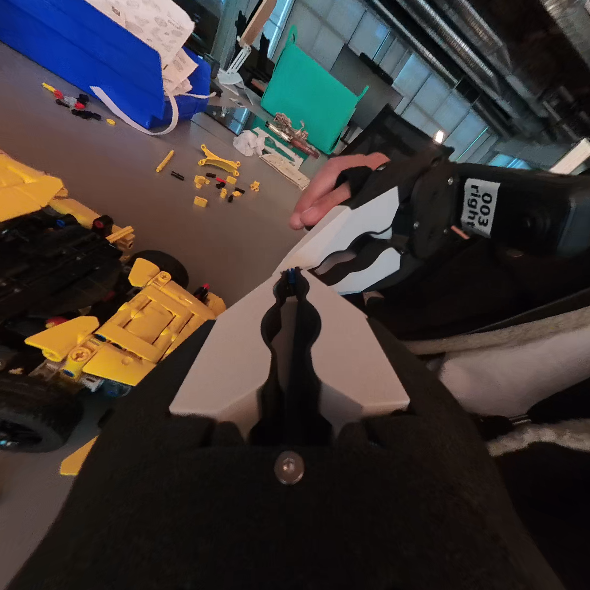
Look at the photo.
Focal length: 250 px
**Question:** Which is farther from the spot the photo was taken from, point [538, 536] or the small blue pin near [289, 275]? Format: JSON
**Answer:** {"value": "point [538, 536]"}

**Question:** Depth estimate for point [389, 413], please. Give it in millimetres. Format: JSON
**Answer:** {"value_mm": 64}

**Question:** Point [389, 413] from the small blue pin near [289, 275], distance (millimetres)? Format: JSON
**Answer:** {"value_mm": 85}

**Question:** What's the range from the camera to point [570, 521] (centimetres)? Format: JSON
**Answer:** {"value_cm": 16.2}

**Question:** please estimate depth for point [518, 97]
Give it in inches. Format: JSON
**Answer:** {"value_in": 170.5}

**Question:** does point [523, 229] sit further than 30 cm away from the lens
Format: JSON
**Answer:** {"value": false}

